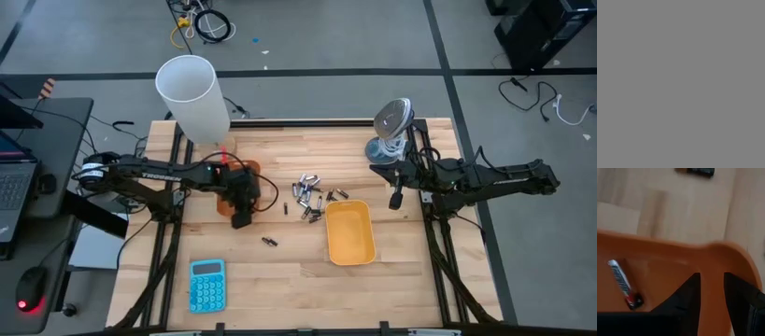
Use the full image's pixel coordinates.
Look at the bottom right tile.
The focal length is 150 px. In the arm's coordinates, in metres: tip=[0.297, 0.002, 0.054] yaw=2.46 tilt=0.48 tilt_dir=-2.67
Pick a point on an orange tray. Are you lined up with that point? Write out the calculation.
Orange tray: at (700, 262)
Going straight down, the gripper lands at: (695, 275)
Offset right in the picture: about 0.003 m
Offset up in the picture: about 0.014 m
Picture right, in the arm's axes = (cos(yaw), sin(yaw)) = (cos(2.46), sin(2.46)) = (-0.777, 0.630)
Picture up, in the arm's axes = (-sin(yaw), cos(yaw)) = (-0.630, -0.777)
Move = offset right * picture right + offset up * picture up = 0.003 * (-0.777, 0.630) + 0.014 * (-0.630, -0.777) = (-0.011, -0.009) m
Target = tip + move = (0.297, 0.002) + (-0.011, -0.009) = (0.286, -0.007) m
Distance to move = sqrt((-0.011)^2 + (-0.009)^2) = 0.014 m
Lined up (within 0.02 m)? 0.014 < 0.02, so yes
